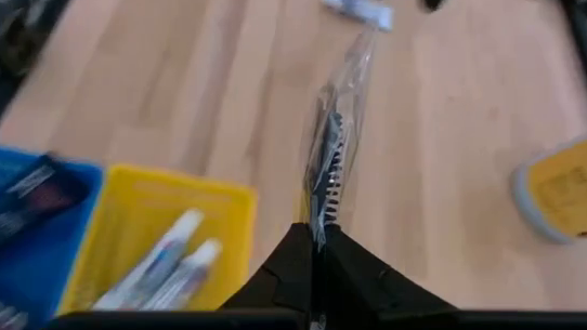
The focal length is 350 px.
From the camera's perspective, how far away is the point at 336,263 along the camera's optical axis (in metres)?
0.078

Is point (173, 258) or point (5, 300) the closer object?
point (5, 300)

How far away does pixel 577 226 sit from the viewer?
0.380 metres

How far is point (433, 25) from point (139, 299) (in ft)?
1.723

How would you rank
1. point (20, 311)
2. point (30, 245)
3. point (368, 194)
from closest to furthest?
point (20, 311)
point (30, 245)
point (368, 194)

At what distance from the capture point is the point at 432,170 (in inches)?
16.19

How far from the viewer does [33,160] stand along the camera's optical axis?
0.771ft

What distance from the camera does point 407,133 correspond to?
1.396 ft

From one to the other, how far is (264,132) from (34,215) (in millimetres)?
215

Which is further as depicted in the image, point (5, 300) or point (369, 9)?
point (369, 9)

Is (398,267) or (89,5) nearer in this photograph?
(398,267)

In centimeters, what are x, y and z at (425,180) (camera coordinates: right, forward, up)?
(14.8, 40.2, -1.7)

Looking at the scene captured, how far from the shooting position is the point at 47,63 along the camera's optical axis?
0.334 m

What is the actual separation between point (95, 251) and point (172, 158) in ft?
0.375

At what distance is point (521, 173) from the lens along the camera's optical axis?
1.407ft

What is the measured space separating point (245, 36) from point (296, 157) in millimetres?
166

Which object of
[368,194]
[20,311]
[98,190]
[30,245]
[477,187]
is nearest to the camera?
[20,311]

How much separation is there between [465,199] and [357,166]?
0.133 metres

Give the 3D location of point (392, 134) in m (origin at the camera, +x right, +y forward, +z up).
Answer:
(0.115, 0.418, 0.035)

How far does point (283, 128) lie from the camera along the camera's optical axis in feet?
1.242

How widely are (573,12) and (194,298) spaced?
30.32 inches

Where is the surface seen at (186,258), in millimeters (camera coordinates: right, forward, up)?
(-86, 275, -75)

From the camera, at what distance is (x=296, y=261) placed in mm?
77
